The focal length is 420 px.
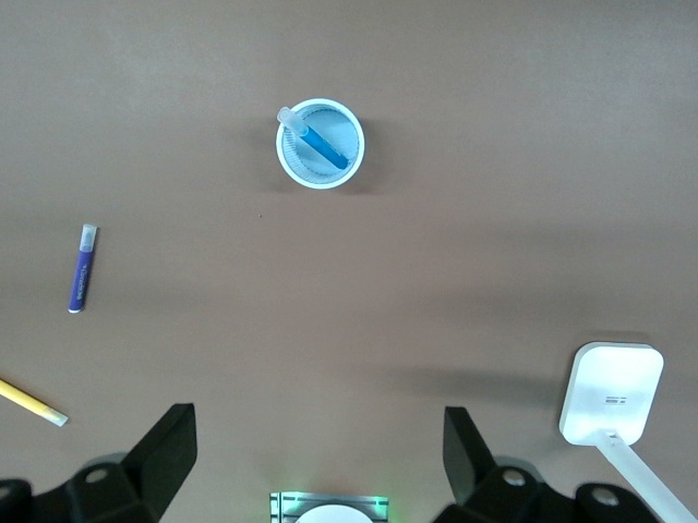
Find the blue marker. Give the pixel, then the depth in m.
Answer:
(323, 144), 0.464 m

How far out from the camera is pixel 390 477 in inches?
26.58

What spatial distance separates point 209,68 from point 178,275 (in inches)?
10.67

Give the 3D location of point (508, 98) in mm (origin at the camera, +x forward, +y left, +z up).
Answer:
(505, -189, 198)

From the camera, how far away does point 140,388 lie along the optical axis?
635mm

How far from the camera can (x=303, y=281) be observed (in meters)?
0.579

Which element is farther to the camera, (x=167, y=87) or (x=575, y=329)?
(x=575, y=329)

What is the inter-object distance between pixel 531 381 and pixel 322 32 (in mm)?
551

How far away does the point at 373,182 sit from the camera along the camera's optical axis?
0.538 m

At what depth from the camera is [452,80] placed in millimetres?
500

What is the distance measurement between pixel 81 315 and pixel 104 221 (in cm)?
14.9

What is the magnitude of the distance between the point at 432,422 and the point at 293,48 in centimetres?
55.2

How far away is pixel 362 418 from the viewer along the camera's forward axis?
2.110ft

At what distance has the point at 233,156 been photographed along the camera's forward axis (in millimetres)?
531

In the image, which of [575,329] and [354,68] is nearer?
[354,68]

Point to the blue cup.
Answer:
[319,178]

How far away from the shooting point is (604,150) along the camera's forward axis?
0.520 meters

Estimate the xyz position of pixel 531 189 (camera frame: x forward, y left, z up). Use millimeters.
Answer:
(536, -230, 95)

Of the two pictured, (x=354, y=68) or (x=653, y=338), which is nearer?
(x=354, y=68)
